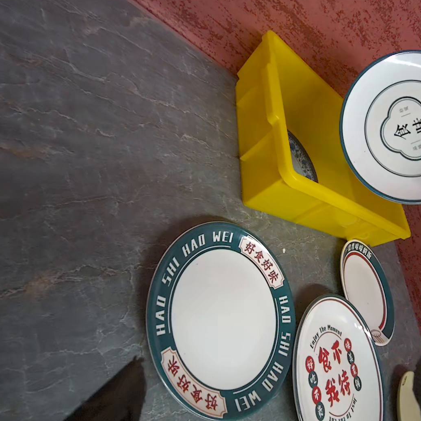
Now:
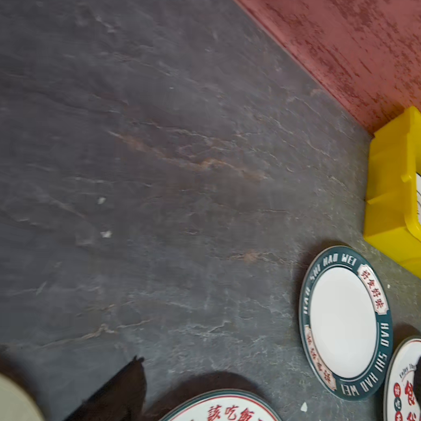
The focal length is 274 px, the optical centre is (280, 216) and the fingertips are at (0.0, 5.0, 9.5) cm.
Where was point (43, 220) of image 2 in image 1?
out of view
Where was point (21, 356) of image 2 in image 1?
out of view
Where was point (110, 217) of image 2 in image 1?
out of view
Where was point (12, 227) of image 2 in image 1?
out of view
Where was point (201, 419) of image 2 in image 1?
out of view
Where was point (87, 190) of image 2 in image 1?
out of view
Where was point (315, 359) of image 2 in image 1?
[188, 389]
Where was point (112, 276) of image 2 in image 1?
out of view
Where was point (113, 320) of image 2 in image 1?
out of view
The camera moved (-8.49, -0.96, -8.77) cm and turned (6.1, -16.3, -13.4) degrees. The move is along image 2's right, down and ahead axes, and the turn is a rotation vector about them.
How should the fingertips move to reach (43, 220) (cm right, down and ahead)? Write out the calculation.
Same point in image 1: out of view, so can't triangulate
Depth by eye ≈ 21.8 cm
Right of the camera = (x - centre x) · depth / focal length = (43 - 280) · 21.8 / 274 = -18.9 cm
Down from the camera = (y - centre y) · depth / focal length = (220 - 216) · 21.8 / 274 = 0.3 cm
From the fingertips = (right, down, depth) - fingertips = (-18.9, 0.3, 21.8) - (0.0, 5.0, 9.5) = (-18.9, -4.7, 12.3) cm
Would the fingertips close on that exact spot? no
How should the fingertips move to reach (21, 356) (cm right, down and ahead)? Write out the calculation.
Same point in image 1: out of view, so can't triangulate
Depth by eye ≈ 19.0 cm
Right of the camera ≈ -18.0 cm
Down from the camera ≈ 9.1 cm
From the fingertips = (right, down, depth) - fingertips = (-18.0, 9.1, 19.0) - (0.0, 5.0, 9.5) = (-18.0, 4.1, 9.5) cm
Would the fingertips close on that exact spot? no
